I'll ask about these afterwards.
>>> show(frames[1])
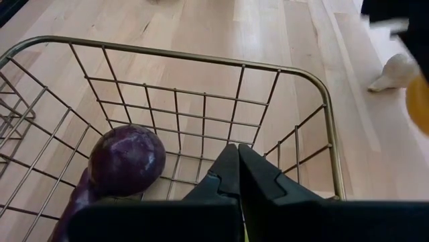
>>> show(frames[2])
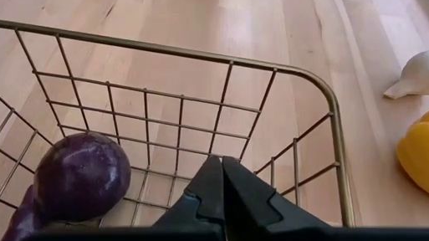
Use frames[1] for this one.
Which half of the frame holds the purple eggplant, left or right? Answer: Left.
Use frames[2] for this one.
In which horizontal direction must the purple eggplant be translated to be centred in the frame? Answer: Right.
